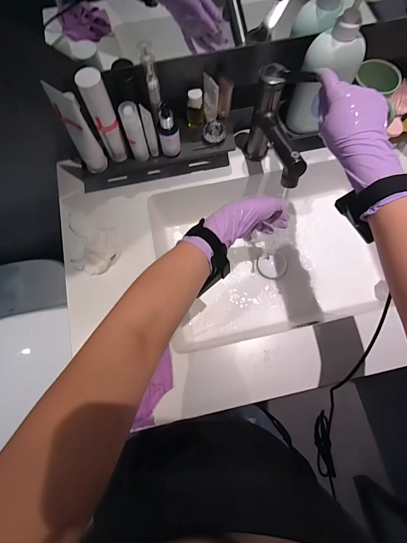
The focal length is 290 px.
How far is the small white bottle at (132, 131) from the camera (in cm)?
50.7
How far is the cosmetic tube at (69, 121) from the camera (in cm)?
48.2
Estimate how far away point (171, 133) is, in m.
0.495
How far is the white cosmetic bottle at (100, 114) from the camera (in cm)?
48.2
